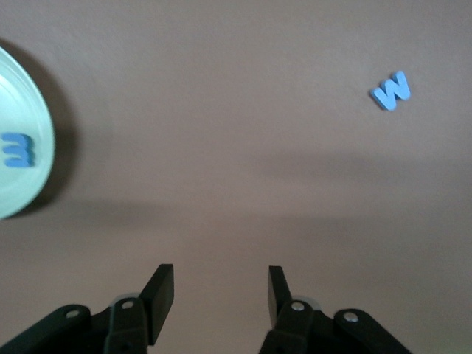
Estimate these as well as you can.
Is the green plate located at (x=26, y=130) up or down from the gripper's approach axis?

up

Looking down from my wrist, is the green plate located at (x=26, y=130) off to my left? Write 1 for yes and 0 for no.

1

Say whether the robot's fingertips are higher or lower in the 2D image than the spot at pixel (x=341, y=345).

higher

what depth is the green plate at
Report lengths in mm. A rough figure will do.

about 301 mm

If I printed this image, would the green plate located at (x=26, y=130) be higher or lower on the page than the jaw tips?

higher

